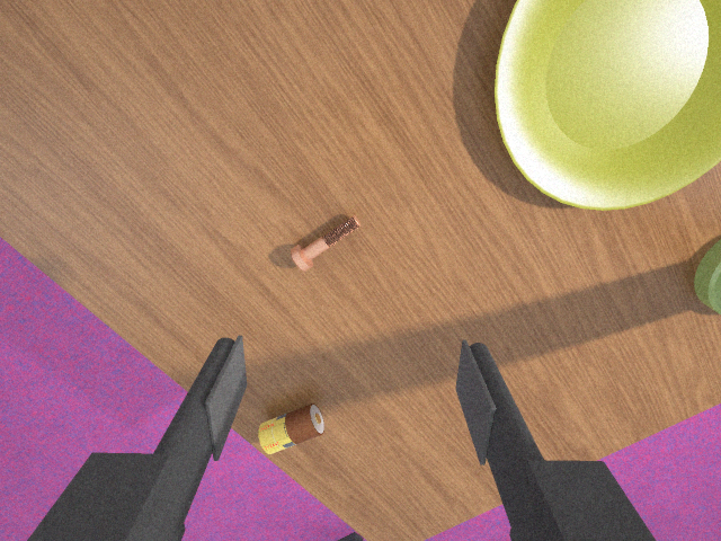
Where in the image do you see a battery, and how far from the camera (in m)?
(291,428), 0.424 m

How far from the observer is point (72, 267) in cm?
37.2

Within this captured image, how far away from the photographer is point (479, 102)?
0.322m

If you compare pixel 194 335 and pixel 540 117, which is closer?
pixel 540 117

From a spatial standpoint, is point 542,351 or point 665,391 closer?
point 542,351

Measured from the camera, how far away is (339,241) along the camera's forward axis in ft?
1.209

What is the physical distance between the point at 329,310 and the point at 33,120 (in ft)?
0.916

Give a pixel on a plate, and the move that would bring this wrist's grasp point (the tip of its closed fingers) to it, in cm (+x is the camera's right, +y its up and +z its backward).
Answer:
[611,97], offset (19.4, 16.5, -16.8)

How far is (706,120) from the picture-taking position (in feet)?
1.053

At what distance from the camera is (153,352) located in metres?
0.414

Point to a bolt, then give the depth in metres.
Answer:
(322, 244), 0.351 metres

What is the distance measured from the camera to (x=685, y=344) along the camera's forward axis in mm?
428

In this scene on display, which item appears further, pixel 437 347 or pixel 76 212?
pixel 437 347

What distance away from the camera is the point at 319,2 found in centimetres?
29.1

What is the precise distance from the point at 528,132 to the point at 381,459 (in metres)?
0.381

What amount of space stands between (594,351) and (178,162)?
1.414 feet

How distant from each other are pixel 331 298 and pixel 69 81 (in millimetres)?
264

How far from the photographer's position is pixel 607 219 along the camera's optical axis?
366 mm

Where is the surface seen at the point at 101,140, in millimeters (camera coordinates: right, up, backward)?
(-202, 101, -326)

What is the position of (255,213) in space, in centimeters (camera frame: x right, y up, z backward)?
(-8.9, 4.8, -35.5)
